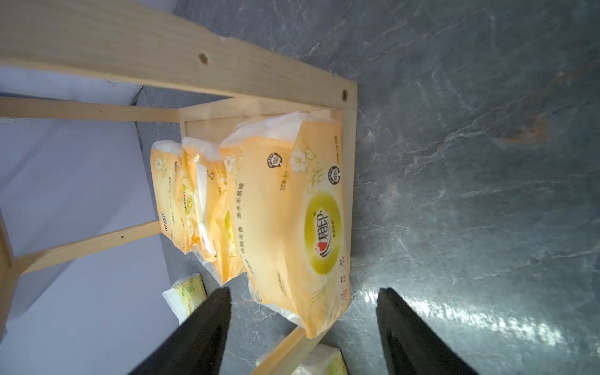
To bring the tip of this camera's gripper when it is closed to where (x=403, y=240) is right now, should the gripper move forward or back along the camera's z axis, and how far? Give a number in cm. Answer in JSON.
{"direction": "forward", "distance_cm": 5.2}

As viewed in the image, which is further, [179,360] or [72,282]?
[72,282]

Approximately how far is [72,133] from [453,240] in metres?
0.840

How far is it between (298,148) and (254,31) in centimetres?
16.4

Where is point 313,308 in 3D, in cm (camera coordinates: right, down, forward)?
(0.8, 6.9, 12.4)

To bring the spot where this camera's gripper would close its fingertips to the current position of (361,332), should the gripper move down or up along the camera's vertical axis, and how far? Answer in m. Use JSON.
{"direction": "down", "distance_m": 0.071}

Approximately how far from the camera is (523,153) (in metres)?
0.103

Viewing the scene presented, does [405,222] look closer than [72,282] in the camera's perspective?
Yes

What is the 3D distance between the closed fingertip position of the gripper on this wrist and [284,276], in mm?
24

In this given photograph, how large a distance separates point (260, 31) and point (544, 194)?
0.238 meters

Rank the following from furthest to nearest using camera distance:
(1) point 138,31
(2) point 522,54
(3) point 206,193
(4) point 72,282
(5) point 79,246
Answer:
(4) point 72,282
(5) point 79,246
(3) point 206,193
(2) point 522,54
(1) point 138,31

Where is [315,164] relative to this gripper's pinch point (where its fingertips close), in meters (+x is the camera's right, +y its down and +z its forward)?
(0.008, -0.061, 0.028)

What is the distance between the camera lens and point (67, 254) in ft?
0.811

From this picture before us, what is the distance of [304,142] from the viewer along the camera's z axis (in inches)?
4.68

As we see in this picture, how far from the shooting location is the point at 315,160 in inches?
4.85

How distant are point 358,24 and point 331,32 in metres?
0.022

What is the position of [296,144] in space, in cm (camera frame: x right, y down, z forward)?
(-0.2, -2.0, 11.6)

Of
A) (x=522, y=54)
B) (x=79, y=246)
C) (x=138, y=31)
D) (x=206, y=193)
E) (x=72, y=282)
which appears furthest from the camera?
(x=72, y=282)

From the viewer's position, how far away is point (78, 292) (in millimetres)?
531

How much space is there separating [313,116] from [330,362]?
0.663 feet

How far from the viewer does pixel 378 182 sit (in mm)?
153

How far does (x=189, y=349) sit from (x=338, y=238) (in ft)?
0.306

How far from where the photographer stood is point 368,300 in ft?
0.570

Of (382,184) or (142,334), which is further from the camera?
(142,334)

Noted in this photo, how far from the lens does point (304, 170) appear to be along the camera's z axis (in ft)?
0.391

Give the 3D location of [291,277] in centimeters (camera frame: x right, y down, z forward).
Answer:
(-0.5, 4.9, 11.7)

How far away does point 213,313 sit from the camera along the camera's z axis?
84 millimetres
